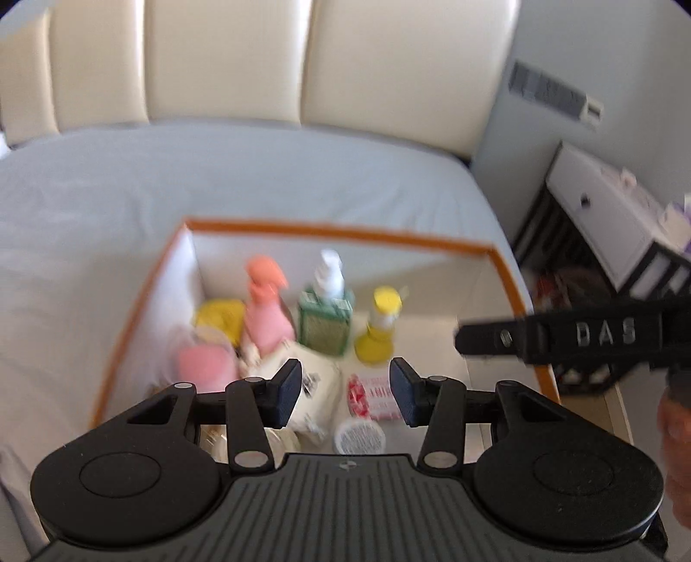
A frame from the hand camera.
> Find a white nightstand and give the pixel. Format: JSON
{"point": [605, 208]}
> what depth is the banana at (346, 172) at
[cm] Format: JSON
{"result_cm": null}
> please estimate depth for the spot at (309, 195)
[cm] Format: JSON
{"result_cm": 54.1}
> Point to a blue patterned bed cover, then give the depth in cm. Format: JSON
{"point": null, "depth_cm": null}
